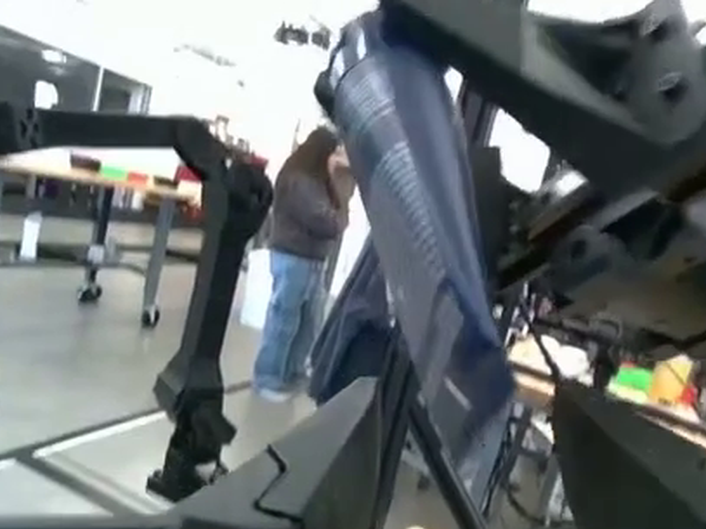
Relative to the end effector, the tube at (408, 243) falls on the left.
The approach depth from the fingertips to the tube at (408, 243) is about 2.6 cm.
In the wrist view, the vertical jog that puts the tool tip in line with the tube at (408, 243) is 2.6 cm up.
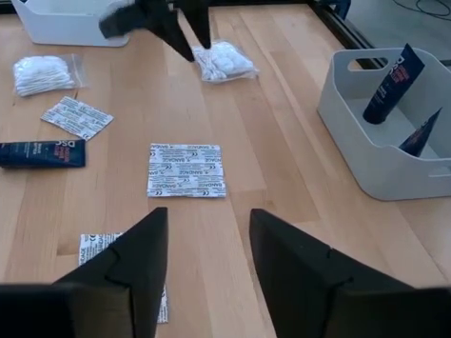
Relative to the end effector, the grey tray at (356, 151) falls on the right.
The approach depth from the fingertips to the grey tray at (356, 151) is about 25.0 cm.
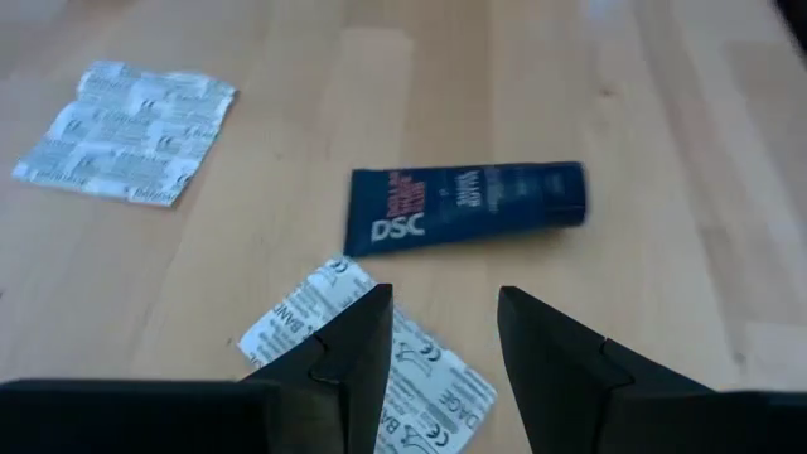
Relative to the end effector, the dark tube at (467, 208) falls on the right.
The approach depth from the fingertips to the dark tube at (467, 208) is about 6.6 cm.
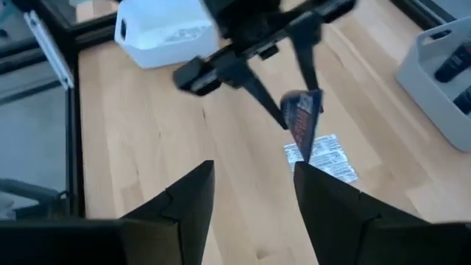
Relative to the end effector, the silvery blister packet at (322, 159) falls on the right.
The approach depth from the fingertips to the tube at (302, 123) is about 5.1 cm.
